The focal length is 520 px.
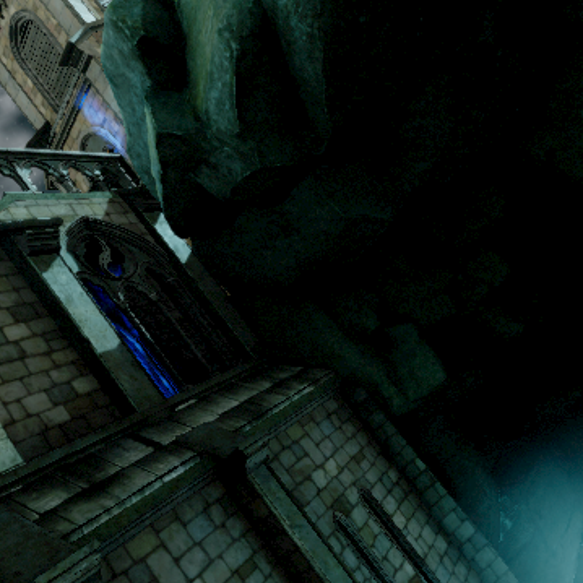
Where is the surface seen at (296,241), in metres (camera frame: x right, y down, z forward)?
(0.13, -0.86, 9.44)

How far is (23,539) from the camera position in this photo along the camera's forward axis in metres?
6.20

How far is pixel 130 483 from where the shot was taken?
24.0 ft

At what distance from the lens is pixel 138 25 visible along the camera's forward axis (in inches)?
314

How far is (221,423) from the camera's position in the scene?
29.7 feet

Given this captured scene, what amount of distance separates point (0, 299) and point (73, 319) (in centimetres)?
122

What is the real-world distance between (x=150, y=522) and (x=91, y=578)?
4.80 ft

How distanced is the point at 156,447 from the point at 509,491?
1091 cm

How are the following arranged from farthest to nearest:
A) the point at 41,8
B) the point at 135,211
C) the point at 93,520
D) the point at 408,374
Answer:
the point at 41,8 → the point at 135,211 → the point at 408,374 → the point at 93,520

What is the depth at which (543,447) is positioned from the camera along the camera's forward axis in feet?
52.5

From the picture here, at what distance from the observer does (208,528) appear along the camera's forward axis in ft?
24.9

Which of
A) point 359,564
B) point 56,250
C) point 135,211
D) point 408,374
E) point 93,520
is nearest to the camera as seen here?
point 93,520

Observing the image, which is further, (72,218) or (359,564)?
(72,218)

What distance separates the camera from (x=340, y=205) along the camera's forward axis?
8.30 meters

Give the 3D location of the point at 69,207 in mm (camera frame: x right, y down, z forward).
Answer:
(-4646, -1719, 11728)

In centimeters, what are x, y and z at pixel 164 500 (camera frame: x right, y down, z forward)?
(-175, 299, 735)

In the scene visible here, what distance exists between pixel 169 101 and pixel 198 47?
0.94 m

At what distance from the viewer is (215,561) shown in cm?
731

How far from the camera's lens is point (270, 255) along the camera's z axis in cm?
1047

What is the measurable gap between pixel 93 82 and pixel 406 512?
1666 cm

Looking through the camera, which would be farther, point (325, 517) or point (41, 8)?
point (41, 8)

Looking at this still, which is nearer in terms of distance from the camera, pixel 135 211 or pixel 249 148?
pixel 249 148

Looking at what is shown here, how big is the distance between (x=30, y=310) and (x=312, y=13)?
6.93m
